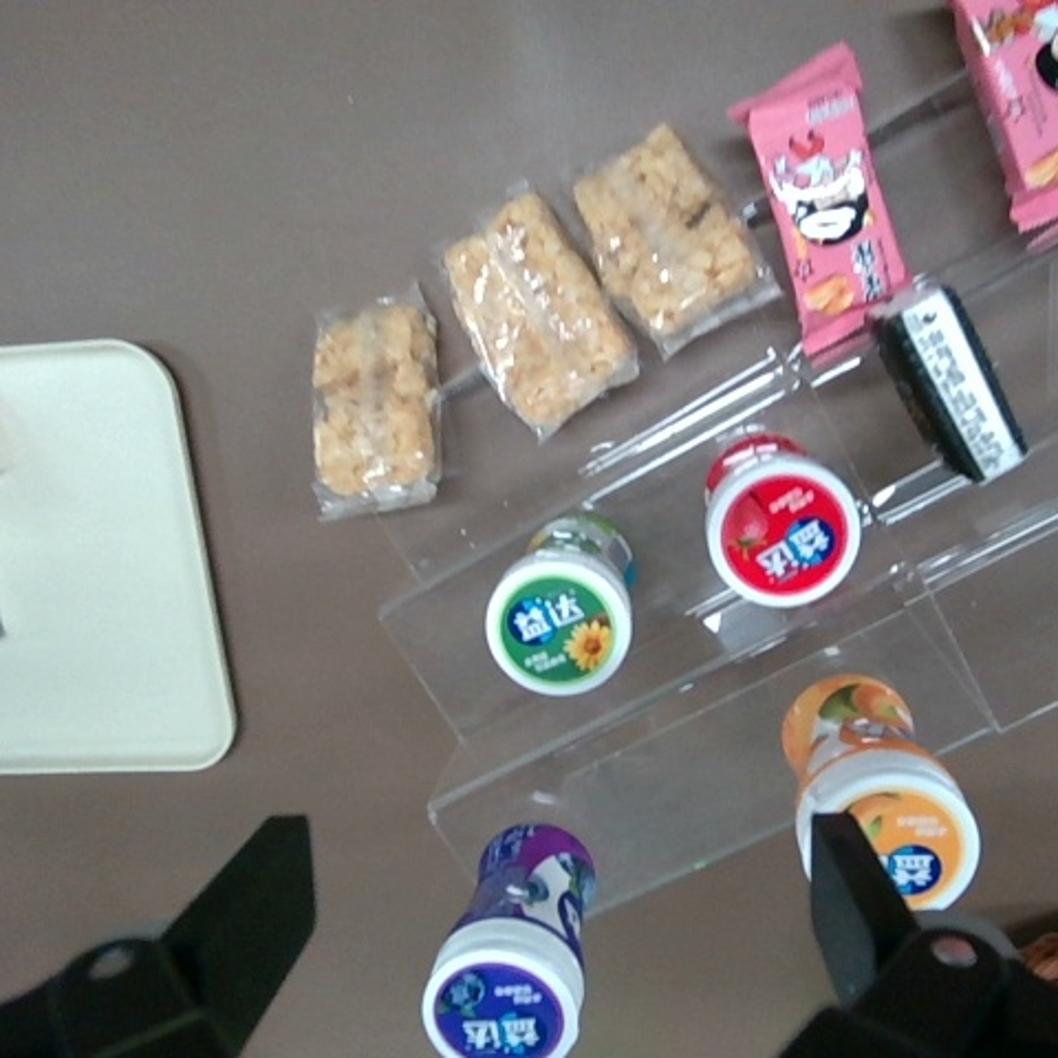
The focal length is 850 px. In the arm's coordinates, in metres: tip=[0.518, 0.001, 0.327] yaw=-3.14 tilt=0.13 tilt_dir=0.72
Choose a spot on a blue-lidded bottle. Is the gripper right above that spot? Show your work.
Blue-lidded bottle: pixel (510, 957)
Going straight down, the gripper lands at: (666, 498)
Offset right in the picture ≈ -0.041 m
Offset up in the picture ≈ -0.116 m
Picture right, in the arm's axes = (cos(yaw), sin(yaw)) = (cos(-3.14), sin(-3.14)) = (-1.000, -0.002)
Picture up, in the arm's axes = (-sin(yaw), cos(yaw)) = (0.002, -1.000)
Move = offset right × picture right + offset up × picture up = -0.041 × (-1.000, -0.002) + (-0.116) × (0.002, -1.000) = (0.041, 0.116) m
New position = tip + move = (0.518, 0.001) + (0.041, 0.116) = (0.559, 0.117) m
Length of the move = √(0.041² + 0.116²) = 0.123 m
Lined up (within 0.02 m)? 0.123 ≥ 0.02, so no
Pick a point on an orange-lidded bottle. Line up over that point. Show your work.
Orange-lidded bottle: pixel (887, 794)
Going straight down, the gripper lands at: (666, 498)
Offset right in the picture ≈ 0.080 m
Offset up in the picture ≈ -0.053 m
Picture right, in the arm's axes = (cos(yaw), sin(yaw)) = (cos(-3.14), sin(-3.14)) = (-1.000, -0.002)
Picture up, in the arm's axes = (-sin(yaw), cos(yaw)) = (0.002, -1.000)
Move = offset right × picture right + offset up × picture up = 0.080 × (-1.000, -0.002) + (-0.053) × (0.002, -1.000) = (-0.080, 0.053) m
New position = tip + move = (0.518, 0.001) + (-0.080, 0.053) = (0.438, 0.054) m
Length of the move = √((-0.080)² + 0.053²) = 0.096 m
Lined up before the move (within 0.02 m)? 0.096 ≥ 0.02, so no
